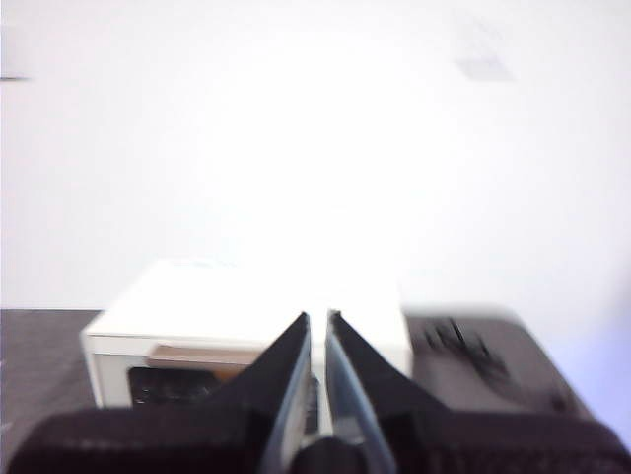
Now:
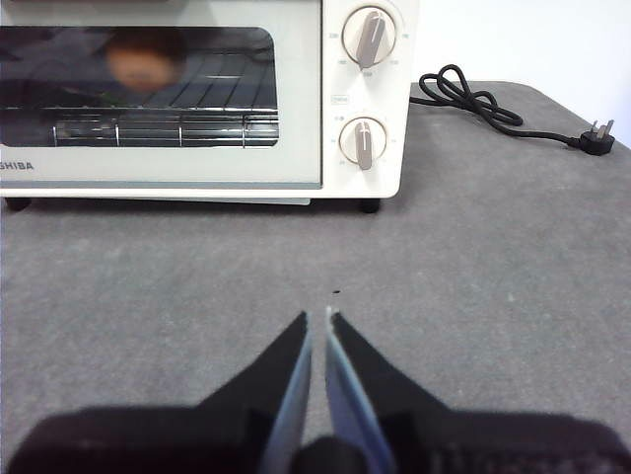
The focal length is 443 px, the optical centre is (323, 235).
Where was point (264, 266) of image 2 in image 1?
out of view
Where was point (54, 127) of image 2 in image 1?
hidden
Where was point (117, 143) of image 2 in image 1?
hidden
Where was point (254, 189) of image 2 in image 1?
hidden
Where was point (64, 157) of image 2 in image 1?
hidden
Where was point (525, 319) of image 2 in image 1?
out of view
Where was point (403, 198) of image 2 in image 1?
hidden
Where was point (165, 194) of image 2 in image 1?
hidden
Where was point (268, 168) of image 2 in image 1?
hidden
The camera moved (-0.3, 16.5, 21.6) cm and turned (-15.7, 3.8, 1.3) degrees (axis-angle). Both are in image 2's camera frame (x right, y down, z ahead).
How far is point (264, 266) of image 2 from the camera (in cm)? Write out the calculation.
Same point in image 1: out of view, so can't triangulate
Depth ≈ 34.0 cm
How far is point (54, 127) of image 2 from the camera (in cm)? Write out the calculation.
Same point in image 1: hidden, so can't triangulate
Depth ≈ 34.5 cm
